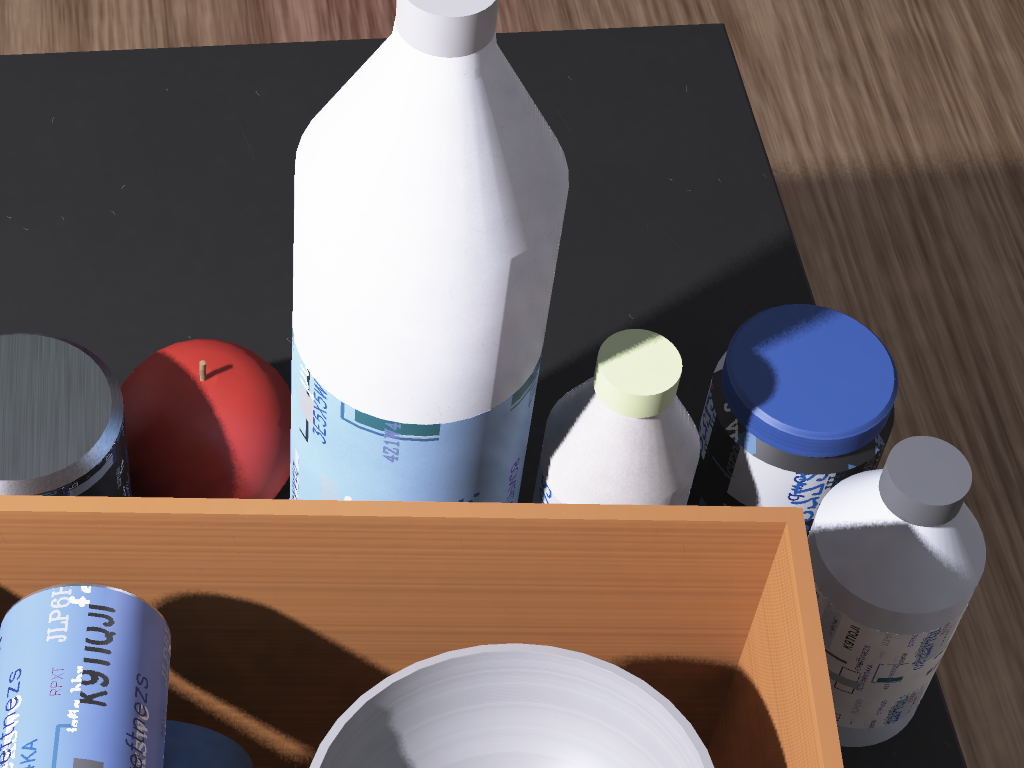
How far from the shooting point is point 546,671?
672 mm

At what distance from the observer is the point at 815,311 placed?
0.813 m

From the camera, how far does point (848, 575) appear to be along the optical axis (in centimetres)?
74.7

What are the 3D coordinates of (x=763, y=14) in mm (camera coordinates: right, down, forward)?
(248, -365, 2068)

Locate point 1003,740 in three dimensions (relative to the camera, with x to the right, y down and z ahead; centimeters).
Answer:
(37.1, 26.9, 158.3)

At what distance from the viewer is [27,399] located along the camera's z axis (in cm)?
75.2

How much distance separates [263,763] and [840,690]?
0.219 m

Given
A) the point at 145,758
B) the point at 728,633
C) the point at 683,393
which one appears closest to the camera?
the point at 145,758

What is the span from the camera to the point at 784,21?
81.26 inches

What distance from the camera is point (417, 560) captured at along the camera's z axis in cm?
68.4

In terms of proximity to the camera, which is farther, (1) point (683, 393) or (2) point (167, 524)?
(1) point (683, 393)

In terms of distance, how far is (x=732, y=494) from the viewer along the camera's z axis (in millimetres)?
815

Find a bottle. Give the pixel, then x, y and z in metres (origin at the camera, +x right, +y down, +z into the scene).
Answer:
[423, 268], at (-0.027, -0.035, 0.644)

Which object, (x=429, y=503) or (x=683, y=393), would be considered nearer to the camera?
(x=429, y=503)

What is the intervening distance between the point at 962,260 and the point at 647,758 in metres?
1.296

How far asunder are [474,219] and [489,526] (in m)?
0.100

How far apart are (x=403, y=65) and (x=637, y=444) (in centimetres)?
18.6

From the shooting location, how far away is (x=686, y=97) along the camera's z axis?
1040 millimetres
